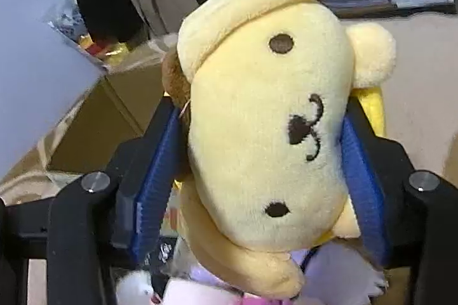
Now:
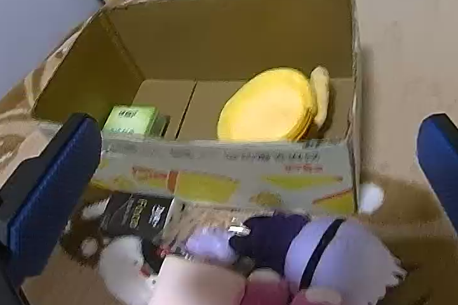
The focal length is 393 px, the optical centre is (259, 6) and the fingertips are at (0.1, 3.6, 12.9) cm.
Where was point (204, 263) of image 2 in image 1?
[204, 285]
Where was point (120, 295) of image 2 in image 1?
out of view
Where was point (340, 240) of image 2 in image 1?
[321, 256]
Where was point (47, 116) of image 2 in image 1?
[65, 170]
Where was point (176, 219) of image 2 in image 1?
[182, 253]
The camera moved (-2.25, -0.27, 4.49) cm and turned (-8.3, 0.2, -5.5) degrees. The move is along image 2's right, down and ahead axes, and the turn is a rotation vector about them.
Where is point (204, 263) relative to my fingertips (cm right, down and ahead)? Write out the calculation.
Same point in image 1: (204, 285)
Lens distortion: too large to triangulate
Depth: about 19.1 cm
Right of the camera: about -3.2 cm
Down from the camera: about 15.0 cm
Offset = (right, down, depth) - fingertips = (-3.2, 15.0, 19.1) - (0.1, 3.6, 12.9) = (-3.3, 11.4, 6.2) cm
If I closed now, would that point be between the fingertips? no
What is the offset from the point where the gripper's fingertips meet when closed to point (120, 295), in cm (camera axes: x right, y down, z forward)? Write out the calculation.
Same point in image 1: out of view, so can't triangulate
Depth: about 21.4 cm
Right of the camera: about -10.1 cm
Down from the camera: about 21.0 cm
Offset = (right, down, depth) - fingertips = (-10.1, 21.0, 21.4) - (0.1, 3.6, 12.9) = (-10.2, 17.4, 8.5) cm
If I closed now, would that point be between the fingertips? no
